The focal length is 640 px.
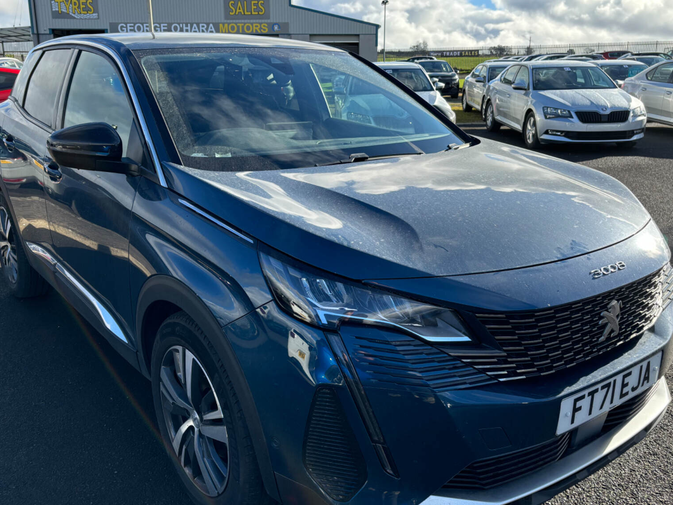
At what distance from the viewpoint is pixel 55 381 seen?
3440mm

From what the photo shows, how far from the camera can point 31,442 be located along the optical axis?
114 inches

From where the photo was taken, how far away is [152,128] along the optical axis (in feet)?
8.29

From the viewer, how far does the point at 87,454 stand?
2.81 meters

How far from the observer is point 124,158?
2.59 meters

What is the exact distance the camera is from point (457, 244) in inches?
74.8

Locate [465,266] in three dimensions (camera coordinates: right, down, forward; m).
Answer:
(0.37, 0.04, 1.81)

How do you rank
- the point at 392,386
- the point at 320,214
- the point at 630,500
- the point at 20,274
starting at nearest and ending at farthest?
the point at 392,386 → the point at 320,214 → the point at 630,500 → the point at 20,274

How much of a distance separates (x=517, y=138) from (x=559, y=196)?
1207cm

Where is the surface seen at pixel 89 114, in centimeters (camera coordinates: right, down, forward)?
(-121, -68, 312)

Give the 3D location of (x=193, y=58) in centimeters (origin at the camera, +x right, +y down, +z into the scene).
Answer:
(-67, -91, 298)

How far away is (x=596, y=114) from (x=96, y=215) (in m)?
9.95

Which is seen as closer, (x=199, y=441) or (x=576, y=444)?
(x=576, y=444)

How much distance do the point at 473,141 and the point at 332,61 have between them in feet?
3.06

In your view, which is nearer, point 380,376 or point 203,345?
point 380,376

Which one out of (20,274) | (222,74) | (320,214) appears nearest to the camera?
(320,214)

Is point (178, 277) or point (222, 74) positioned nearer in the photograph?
point (178, 277)

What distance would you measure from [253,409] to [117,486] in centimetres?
105

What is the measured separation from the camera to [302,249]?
184 cm

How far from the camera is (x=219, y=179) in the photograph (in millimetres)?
2277

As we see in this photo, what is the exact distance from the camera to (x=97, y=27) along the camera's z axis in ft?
137

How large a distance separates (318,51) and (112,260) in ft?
5.61

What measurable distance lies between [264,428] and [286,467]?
13 centimetres
